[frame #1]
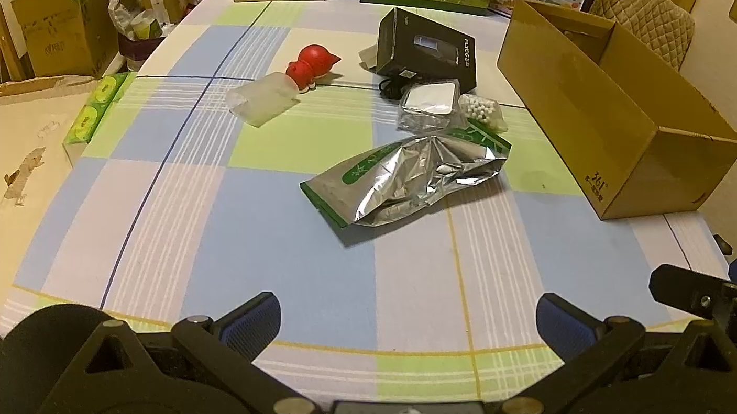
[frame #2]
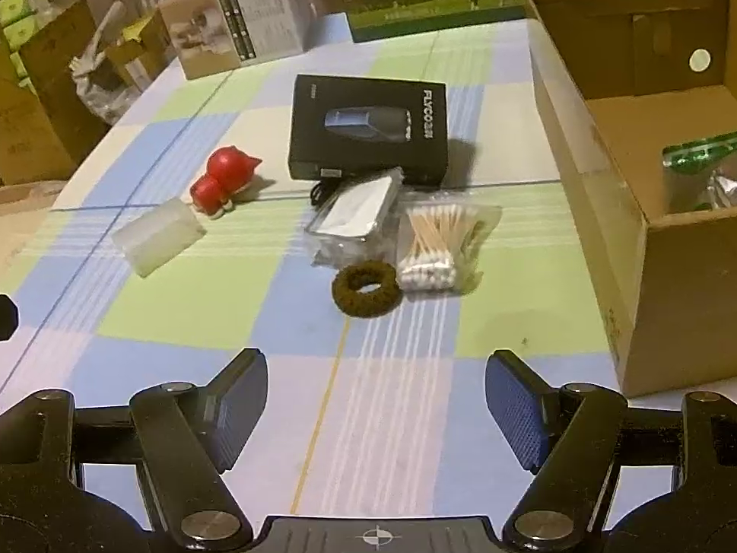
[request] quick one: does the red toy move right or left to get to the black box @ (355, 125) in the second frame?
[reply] Right.
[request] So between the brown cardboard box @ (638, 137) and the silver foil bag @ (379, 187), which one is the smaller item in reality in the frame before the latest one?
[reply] The silver foil bag.
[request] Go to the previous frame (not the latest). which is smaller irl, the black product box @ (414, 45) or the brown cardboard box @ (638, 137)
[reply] The black product box.
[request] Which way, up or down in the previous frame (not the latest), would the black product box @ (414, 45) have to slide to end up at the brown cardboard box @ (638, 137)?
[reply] Down.
